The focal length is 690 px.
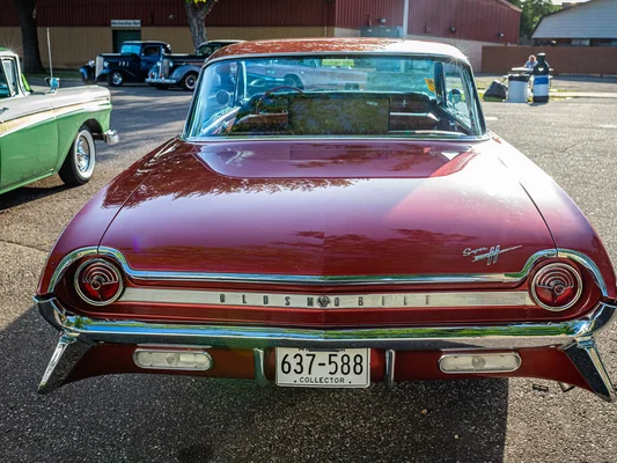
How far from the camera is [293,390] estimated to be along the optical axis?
10.2ft

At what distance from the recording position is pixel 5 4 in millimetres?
37445

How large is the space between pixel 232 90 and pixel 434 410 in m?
2.04

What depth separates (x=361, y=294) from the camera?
226 cm

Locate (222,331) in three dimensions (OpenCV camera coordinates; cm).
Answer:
(-29, 34, 231)

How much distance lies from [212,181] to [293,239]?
643 mm

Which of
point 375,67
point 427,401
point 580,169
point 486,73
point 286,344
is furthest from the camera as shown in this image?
point 486,73

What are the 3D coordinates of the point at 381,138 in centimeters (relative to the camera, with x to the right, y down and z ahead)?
(37, -47, 344)

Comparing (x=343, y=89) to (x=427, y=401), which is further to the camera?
(x=343, y=89)

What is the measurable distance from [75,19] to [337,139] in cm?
3604

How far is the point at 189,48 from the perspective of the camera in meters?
33.7

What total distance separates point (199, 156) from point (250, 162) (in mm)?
304

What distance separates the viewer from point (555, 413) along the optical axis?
113 inches

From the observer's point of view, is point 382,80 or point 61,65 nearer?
point 382,80

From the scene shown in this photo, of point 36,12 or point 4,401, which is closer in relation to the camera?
point 4,401

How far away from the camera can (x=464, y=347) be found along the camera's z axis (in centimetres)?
227

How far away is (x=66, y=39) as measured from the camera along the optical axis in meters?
36.1

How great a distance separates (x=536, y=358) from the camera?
2.31 m

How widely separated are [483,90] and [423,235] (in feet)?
76.2

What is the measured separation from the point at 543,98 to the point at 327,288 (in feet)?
62.2

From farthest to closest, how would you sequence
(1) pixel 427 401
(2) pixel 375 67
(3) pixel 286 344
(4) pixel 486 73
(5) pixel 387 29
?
(4) pixel 486 73 → (5) pixel 387 29 → (2) pixel 375 67 → (1) pixel 427 401 → (3) pixel 286 344

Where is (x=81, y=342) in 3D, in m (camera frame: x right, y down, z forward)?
(-0.78, 0.38, 2.39)

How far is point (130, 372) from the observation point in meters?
2.46
